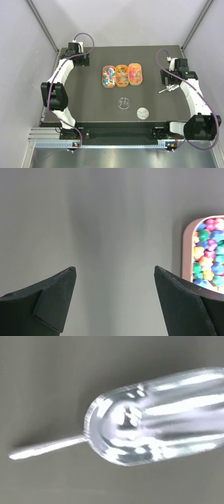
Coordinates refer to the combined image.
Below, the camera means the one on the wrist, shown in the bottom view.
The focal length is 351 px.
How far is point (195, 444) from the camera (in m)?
0.283
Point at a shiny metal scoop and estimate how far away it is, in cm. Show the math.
Position in the image: (169, 417)
Opposite edges: (123, 386), (140, 464)
Size in the image = sqrt((140 - 123)**2 + (464 - 386)**2) = 80 px
Real size ~ 6.4 cm
Depth = focal length * real size / size in the image = 351 * 6.4 / 80 = 28.1 cm
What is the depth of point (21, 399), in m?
0.282
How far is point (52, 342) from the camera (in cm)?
27.2
